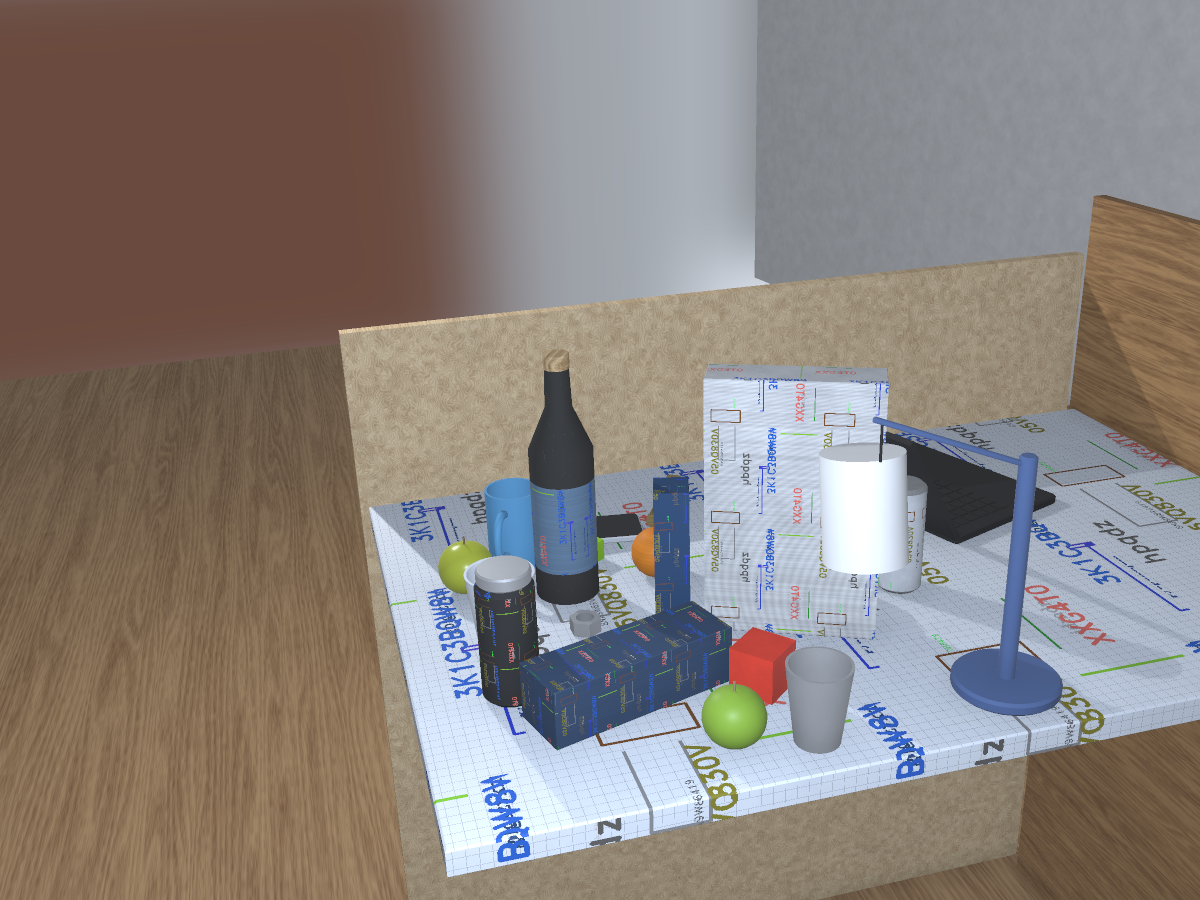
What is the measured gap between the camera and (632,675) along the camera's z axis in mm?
1213

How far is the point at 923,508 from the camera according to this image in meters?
1.414

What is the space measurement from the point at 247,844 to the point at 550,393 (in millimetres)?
1568

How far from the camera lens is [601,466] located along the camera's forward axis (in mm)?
1858

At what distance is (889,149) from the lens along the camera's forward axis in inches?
210.43

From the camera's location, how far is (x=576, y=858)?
2.116 metres

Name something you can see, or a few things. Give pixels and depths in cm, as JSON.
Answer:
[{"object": "box", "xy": [624, 673], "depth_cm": 120.7}, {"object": "bottle", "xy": [562, 493], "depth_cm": 140.0}]

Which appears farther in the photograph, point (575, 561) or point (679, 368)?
point (679, 368)

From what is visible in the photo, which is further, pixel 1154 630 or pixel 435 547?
pixel 435 547

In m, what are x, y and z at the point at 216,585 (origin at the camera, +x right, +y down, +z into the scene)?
(-1.112, 0.393, 3.553)

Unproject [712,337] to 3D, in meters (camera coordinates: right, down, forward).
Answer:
(0.168, -0.168, 1.829)

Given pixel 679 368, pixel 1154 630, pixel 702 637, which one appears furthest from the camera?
pixel 679 368

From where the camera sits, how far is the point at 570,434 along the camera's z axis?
54.67 inches

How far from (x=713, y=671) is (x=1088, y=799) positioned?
1.152 metres

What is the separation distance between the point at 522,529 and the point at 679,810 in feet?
1.615

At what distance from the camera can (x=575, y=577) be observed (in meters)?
1.443

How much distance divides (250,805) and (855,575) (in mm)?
1759

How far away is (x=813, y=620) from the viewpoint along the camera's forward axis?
4.471 feet
